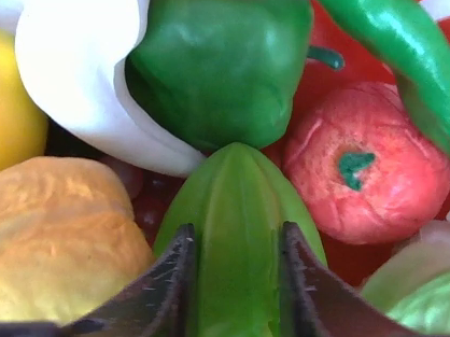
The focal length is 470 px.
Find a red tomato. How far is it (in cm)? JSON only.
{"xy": [363, 163], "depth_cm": 15.5}
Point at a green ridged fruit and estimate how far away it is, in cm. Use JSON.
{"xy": [240, 178], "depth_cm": 14.1}
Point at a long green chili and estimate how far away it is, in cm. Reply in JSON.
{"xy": [445, 109], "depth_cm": 13.9}
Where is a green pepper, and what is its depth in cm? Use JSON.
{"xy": [224, 33], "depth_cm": 13.2}
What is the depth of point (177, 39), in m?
0.133
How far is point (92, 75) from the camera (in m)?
0.128
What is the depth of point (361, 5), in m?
0.119
